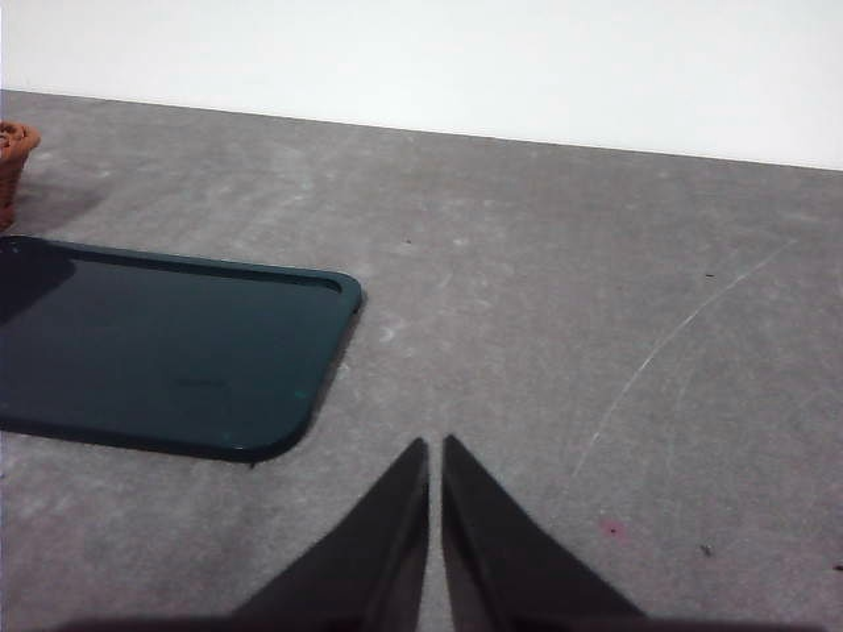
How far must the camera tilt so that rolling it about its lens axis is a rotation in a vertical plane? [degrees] 34
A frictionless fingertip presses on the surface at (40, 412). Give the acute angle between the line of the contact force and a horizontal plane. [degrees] 82
